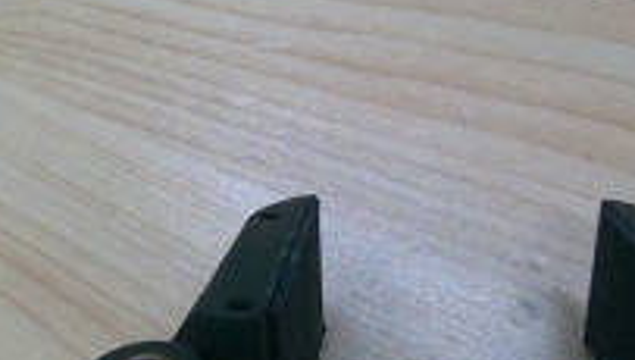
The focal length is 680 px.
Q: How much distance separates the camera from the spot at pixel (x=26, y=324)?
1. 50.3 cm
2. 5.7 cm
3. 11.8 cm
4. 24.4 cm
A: 3. 11.8 cm
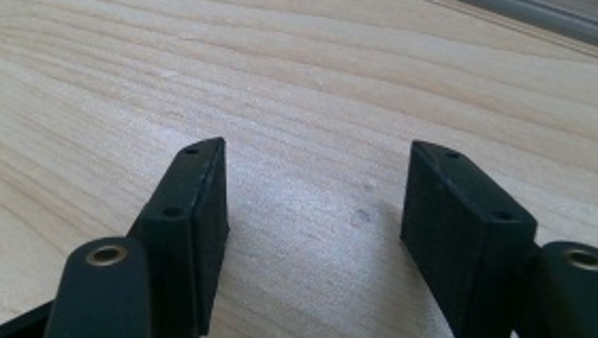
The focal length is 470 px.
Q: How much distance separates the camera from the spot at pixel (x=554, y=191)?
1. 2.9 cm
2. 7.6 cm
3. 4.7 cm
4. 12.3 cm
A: 4. 12.3 cm
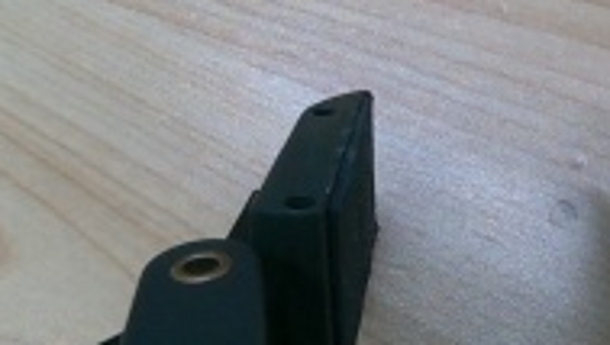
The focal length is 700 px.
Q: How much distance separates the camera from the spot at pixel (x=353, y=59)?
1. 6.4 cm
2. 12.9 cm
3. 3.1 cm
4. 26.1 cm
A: 2. 12.9 cm
